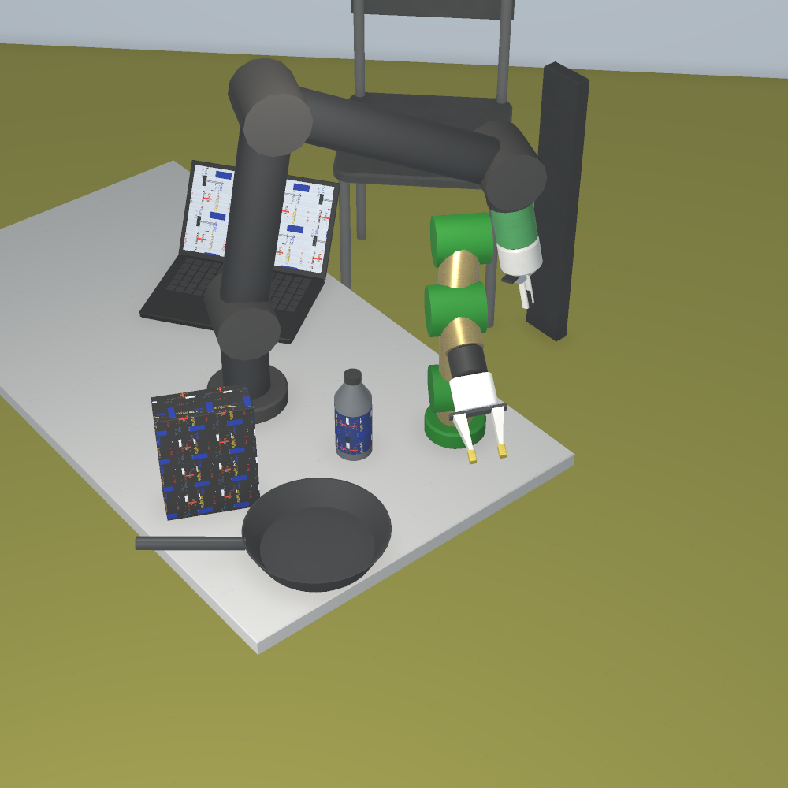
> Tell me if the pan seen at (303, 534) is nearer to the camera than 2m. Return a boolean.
False
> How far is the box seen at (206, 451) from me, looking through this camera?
Around 2.51m
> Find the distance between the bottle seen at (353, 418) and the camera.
Around 2.64m
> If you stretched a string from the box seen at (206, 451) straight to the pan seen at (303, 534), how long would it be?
Around 0.21m
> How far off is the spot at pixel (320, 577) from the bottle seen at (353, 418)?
Around 0.30m
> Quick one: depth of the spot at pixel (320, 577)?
Around 2.49m
